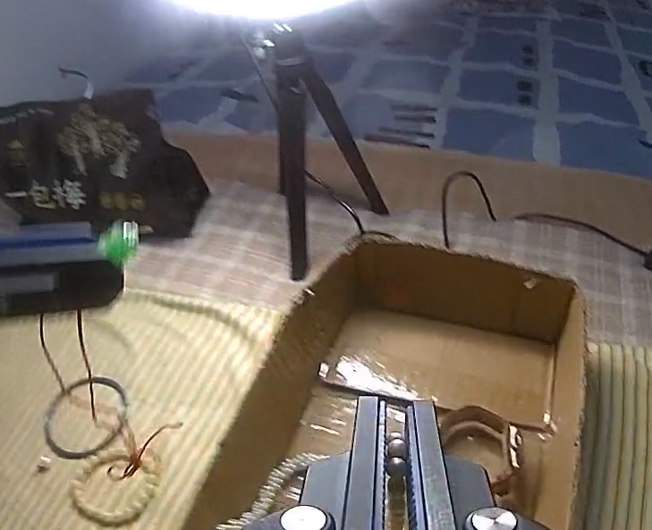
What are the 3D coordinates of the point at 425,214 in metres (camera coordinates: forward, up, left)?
(0.511, 0.048, -0.093)

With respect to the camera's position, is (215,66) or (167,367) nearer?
(167,367)

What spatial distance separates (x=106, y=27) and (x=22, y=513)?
2.751 ft

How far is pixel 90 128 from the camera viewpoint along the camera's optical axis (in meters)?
0.464

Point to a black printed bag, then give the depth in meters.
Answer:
(86, 162), 0.489 meters

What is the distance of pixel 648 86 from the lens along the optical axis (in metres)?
0.754

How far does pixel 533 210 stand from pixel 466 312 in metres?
0.172

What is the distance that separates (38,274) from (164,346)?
0.933 ft

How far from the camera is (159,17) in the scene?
100.2 centimetres

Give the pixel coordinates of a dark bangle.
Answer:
[86, 418]

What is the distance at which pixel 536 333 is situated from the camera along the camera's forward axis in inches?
14.57

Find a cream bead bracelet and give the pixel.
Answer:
(110, 494)

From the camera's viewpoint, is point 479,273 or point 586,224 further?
point 586,224

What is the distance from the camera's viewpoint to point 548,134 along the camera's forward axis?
2.090ft

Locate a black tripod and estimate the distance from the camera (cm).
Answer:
(295, 169), 44.2 cm

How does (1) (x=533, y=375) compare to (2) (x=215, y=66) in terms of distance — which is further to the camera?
(2) (x=215, y=66)

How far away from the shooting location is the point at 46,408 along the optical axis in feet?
1.242

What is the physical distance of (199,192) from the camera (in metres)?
0.539

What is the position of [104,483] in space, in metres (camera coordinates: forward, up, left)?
(0.329, -0.145, 0.152)

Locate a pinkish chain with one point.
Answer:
[502,439]

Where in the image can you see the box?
(569, 363)

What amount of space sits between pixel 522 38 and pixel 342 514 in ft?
3.292

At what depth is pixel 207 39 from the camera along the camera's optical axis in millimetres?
1046
